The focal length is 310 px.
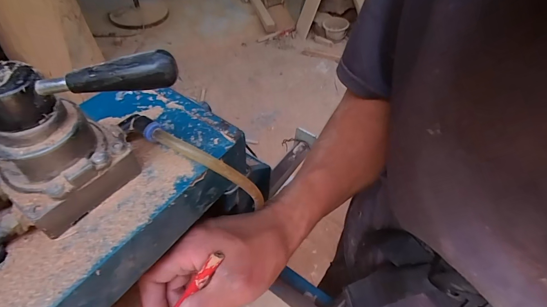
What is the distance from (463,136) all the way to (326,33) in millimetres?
2090

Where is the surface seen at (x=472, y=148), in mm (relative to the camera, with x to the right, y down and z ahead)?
(137, -4, 216)

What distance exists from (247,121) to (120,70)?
1668 mm

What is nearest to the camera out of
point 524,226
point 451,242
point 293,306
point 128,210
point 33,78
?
point 33,78

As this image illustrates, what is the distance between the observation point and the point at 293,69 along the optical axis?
2031 mm

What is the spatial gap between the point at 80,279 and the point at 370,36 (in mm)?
304

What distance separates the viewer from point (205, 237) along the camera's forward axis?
0.235m

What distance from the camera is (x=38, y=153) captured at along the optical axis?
0.485ft

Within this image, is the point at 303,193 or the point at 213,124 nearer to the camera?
the point at 213,124

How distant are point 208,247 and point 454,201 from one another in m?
0.187

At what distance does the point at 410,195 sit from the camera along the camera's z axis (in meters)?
0.254

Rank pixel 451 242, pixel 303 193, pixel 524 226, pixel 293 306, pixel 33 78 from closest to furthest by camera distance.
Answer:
1. pixel 33 78
2. pixel 524 226
3. pixel 451 242
4. pixel 303 193
5. pixel 293 306

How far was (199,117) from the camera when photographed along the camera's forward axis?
239 mm

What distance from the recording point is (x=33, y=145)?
148 mm

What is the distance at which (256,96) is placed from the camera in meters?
1.861

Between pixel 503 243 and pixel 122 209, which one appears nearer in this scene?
pixel 122 209

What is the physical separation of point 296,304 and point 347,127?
23.6 centimetres

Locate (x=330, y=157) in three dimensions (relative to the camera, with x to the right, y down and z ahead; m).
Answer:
(0.058, 0.004, 0.316)

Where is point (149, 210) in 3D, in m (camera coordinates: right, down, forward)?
(-0.076, 0.035, 0.186)

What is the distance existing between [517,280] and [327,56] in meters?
1.983

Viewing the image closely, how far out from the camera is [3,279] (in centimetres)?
15.6

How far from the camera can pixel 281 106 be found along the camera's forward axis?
178.7 cm

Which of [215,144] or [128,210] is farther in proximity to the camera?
[215,144]
